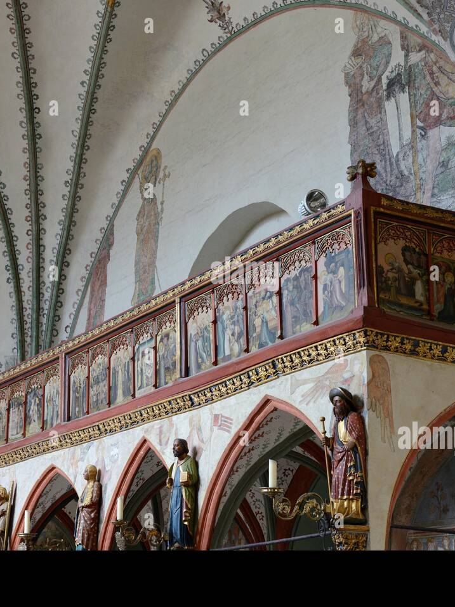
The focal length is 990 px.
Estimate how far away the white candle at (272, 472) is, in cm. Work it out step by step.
Edges: (272, 459), (272, 488)
Real span: about 25.5 cm
Span in the image = 488 - 459 = 29 px
Depth = focal length * real span / span in the image = 990 * 25.5 / 29 = 870.5 cm
